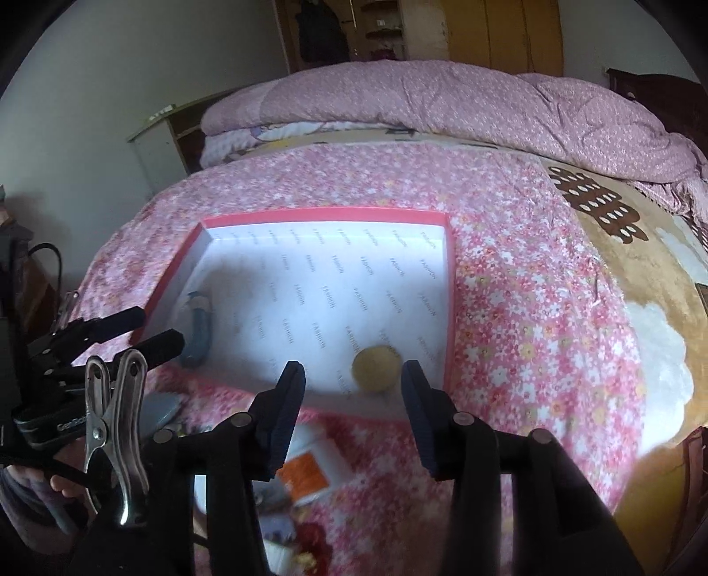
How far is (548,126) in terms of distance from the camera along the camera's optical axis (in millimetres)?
403

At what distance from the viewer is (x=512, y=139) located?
0.464 meters

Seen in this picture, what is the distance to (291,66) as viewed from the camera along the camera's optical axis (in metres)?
2.435

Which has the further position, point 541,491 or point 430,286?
point 430,286

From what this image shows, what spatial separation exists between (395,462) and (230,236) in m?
0.290

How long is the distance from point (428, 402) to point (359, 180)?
355 millimetres

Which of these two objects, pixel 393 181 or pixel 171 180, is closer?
pixel 393 181

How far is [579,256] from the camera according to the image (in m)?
0.206

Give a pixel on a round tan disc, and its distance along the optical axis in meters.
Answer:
(376, 363), 0.178 meters

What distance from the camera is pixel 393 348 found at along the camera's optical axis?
0.193 meters

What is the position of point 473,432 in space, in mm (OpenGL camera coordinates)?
(35, -39, -67)

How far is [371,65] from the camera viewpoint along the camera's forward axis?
59.3 cm

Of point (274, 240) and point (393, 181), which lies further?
point (393, 181)

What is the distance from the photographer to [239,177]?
0.458 m

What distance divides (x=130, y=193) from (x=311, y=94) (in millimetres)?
1293

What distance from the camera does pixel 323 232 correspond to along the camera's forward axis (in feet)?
0.885

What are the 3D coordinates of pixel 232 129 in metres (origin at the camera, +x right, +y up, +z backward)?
(-0.406, 0.563, -0.718)

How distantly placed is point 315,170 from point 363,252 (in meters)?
0.254
